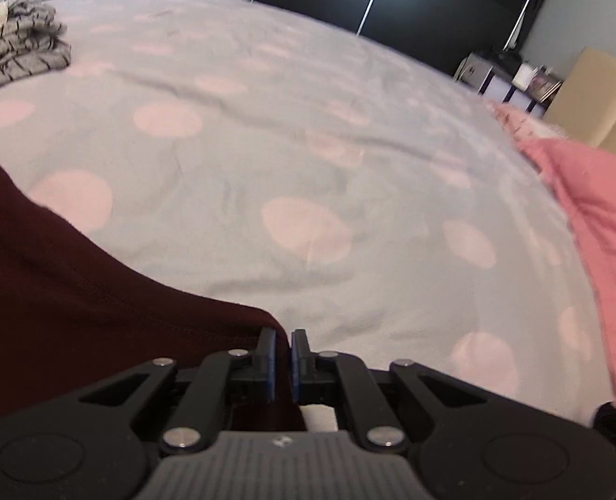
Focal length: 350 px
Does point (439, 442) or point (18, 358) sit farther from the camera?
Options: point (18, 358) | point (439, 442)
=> point (18, 358)
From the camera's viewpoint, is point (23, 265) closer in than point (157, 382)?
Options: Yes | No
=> No
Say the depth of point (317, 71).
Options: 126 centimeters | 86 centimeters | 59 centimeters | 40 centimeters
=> 59 centimeters
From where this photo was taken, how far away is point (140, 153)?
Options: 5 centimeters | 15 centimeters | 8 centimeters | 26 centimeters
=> 26 centimeters
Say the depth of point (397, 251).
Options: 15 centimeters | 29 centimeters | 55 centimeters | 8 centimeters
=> 29 centimeters
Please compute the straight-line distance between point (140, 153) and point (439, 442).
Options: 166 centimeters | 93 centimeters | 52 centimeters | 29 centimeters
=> 29 centimeters
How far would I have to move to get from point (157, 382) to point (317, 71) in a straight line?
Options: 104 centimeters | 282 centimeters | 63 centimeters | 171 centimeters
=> 63 centimeters
